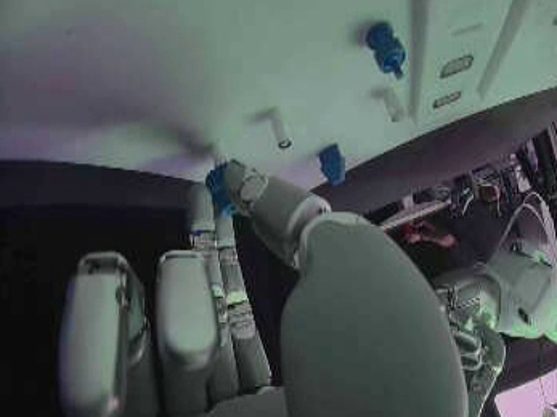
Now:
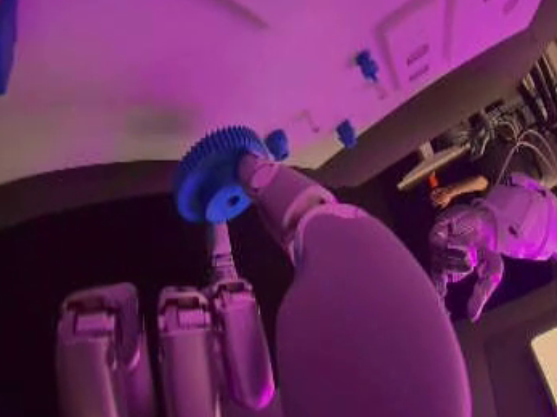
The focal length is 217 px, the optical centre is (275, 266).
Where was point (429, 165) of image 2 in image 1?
[409, 215]
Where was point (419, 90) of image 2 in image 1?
[434, 128]
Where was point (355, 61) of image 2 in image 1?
[367, 39]
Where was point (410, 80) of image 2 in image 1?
[432, 107]
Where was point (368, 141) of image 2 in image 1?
[356, 180]
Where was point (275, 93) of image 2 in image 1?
[212, 59]
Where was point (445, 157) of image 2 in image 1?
[425, 210]
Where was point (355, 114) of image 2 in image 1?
[348, 138]
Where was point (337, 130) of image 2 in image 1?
[320, 157]
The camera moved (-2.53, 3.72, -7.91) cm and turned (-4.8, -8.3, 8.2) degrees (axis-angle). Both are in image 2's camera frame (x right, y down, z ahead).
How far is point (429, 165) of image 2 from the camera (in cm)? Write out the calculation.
Match in image 1: (409, 215)
Lens distortion: too large to triangulate
Depth ≈ 127.7 cm
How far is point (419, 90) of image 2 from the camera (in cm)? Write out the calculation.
Match in image 1: (434, 128)
Lens distortion: too large to triangulate
Depth ≈ 21.6 cm
